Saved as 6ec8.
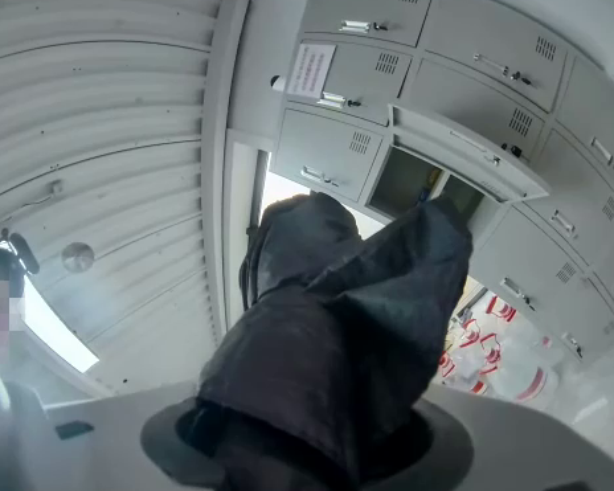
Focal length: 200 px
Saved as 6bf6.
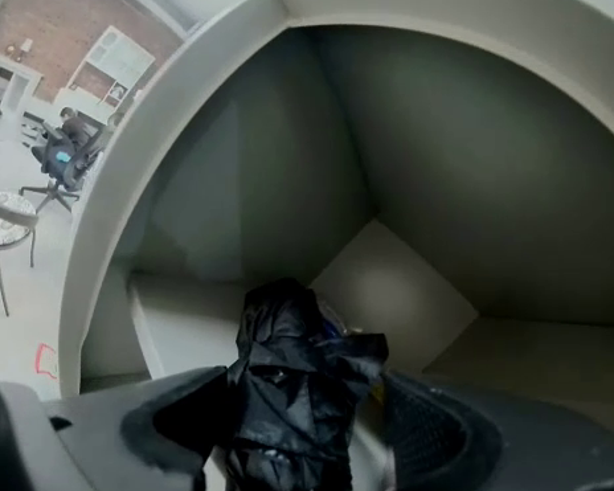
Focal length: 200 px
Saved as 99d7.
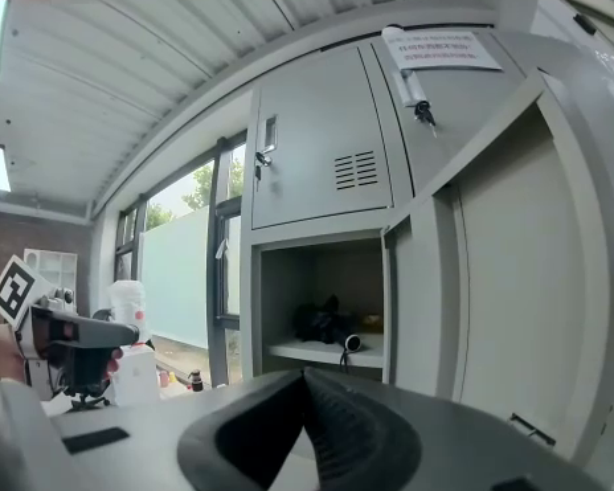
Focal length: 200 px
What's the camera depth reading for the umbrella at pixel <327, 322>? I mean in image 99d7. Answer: 0.40 m
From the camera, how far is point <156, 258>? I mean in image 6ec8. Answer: 1.66 m
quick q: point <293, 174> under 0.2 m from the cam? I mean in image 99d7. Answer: nope
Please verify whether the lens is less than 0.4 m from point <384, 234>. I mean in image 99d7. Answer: yep
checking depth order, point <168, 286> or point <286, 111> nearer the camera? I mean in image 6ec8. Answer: point <286, 111>
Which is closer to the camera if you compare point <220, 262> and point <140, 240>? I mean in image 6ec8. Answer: point <140, 240>
